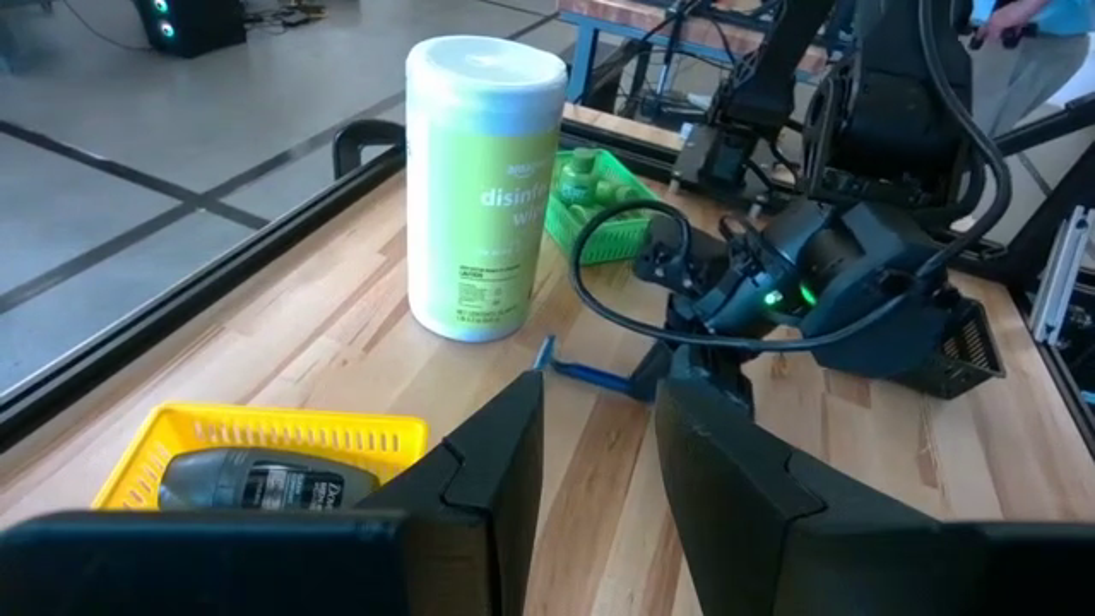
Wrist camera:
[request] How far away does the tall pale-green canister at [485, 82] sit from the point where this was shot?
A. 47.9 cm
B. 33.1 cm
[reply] B
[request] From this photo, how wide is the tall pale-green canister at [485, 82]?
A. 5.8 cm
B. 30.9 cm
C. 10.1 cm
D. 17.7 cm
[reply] C
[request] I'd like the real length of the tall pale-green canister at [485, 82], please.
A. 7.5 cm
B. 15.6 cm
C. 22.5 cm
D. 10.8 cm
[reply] C
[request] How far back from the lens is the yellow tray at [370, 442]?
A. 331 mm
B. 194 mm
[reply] A
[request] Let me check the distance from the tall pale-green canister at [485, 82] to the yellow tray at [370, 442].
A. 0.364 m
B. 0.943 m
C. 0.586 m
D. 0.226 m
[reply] D
